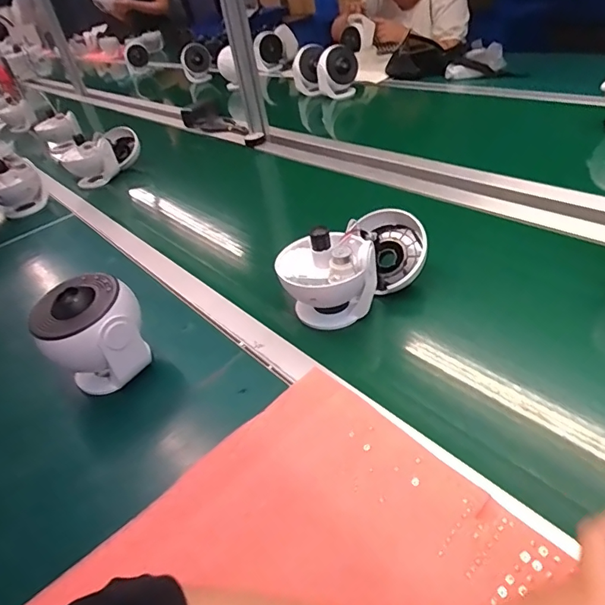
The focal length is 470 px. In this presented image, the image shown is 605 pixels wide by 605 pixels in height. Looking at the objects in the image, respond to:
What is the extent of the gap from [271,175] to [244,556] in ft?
3.47

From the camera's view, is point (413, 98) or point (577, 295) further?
point (413, 98)

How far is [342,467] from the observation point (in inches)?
16.55

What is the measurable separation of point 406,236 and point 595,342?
0.28 m

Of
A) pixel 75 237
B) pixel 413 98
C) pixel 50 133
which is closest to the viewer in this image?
pixel 75 237

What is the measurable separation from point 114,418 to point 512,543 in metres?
0.42

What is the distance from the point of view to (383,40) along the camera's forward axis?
1.68 m

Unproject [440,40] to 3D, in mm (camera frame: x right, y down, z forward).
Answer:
(495, -943, 1686)

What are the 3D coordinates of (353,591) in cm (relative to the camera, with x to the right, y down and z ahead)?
(3.7, 20.9, 34.0)

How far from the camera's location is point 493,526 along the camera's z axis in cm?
35.7

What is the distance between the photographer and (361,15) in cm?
163.9

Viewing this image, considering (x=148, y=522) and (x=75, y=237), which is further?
(x=75, y=237)

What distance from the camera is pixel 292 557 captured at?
0.36 meters

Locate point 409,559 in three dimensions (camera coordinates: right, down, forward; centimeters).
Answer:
(8.0, 19.3, 35.2)

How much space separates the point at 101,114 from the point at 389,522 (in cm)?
240.7

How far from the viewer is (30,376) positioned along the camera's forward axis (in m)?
0.60

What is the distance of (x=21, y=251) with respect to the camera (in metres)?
0.93

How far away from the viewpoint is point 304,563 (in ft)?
1.18

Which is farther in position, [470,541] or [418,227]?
[418,227]

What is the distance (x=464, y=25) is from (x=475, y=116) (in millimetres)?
504

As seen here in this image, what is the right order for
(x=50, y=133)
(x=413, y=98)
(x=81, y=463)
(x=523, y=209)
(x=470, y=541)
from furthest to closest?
(x=413, y=98), (x=50, y=133), (x=523, y=209), (x=81, y=463), (x=470, y=541)

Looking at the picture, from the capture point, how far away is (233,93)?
69.27 inches

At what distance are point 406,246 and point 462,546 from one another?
38.3 centimetres
